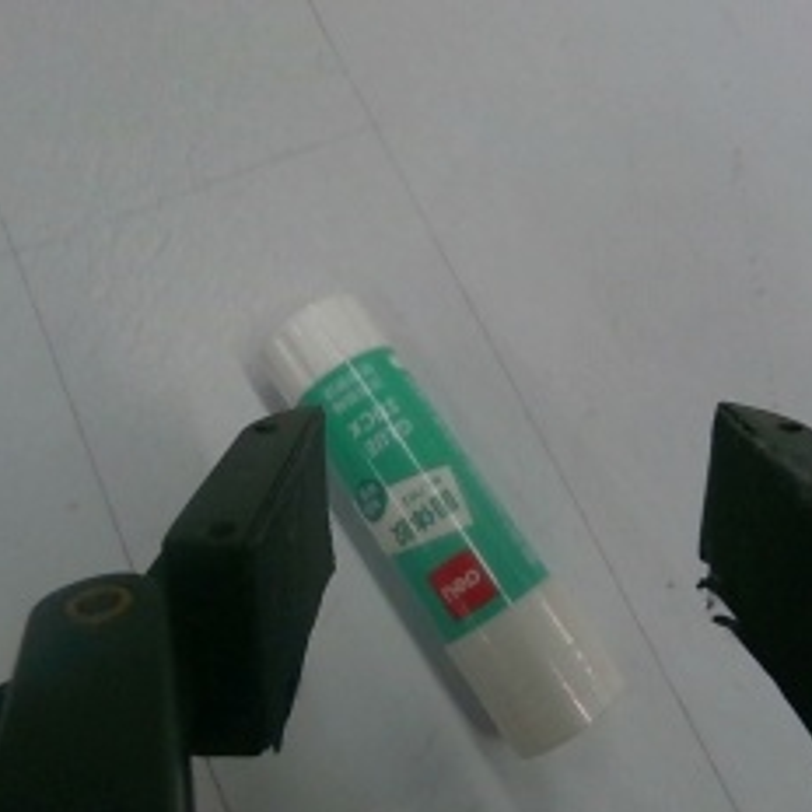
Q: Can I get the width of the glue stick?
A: ~23mm.
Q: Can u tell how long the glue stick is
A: ~97mm.
